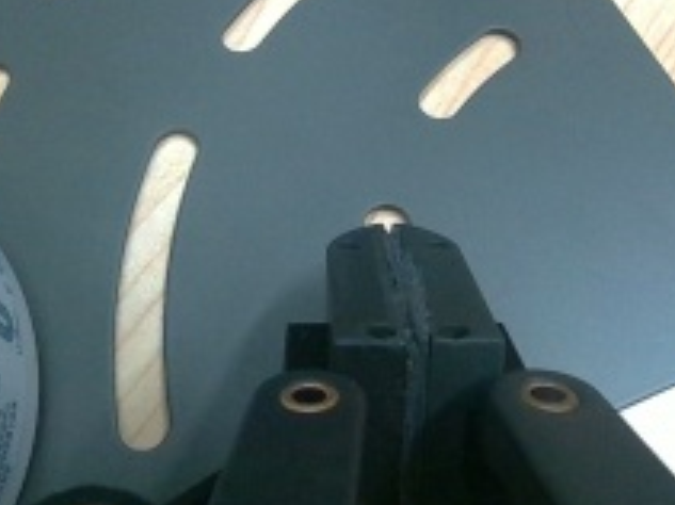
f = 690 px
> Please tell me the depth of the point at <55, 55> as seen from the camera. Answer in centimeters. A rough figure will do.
Roughly 13 centimeters from the viewpoint.
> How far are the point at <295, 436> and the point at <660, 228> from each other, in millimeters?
~87 millimeters
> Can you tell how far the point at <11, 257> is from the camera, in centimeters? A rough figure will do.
About 12 centimeters from the camera.
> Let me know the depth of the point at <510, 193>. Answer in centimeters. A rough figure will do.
About 12 centimeters from the camera.
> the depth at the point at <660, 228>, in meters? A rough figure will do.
Approximately 0.12 meters.
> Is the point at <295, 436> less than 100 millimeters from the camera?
yep
